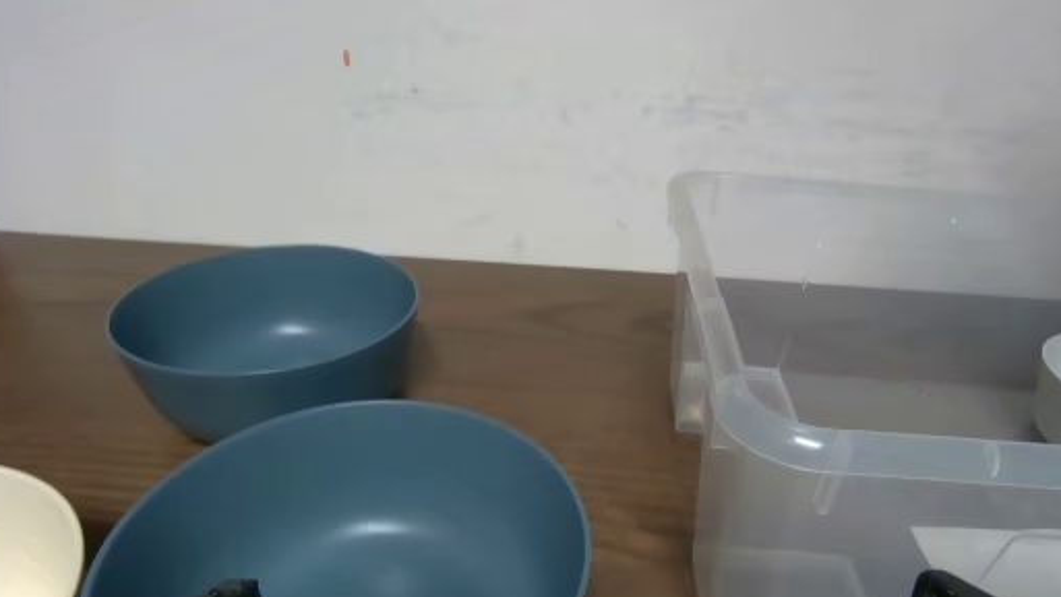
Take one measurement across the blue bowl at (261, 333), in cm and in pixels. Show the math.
True span ~ 15.5 cm
Opposite edges: (131, 369), (417, 296)
Span in pixels = sqrt((417 - 131)**2 + (369 - 296)**2) = 295 px
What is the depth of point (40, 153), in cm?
57.6
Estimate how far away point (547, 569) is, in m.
0.274
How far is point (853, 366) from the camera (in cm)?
46.2
